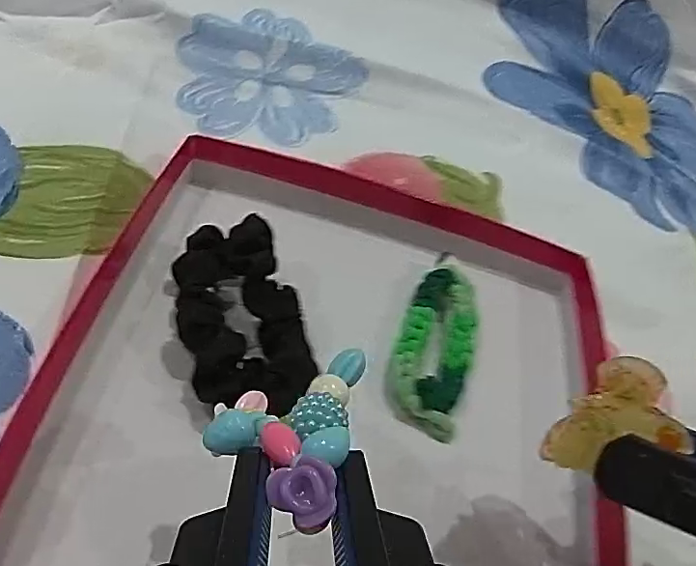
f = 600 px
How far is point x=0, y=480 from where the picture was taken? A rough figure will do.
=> roughly 15cm
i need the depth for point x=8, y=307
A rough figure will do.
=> roughly 20cm
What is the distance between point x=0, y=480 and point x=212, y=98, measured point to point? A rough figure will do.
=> roughly 24cm
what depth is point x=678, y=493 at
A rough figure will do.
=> roughly 13cm
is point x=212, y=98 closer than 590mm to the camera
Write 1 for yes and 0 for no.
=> 1
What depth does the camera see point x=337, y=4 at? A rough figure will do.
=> roughly 38cm
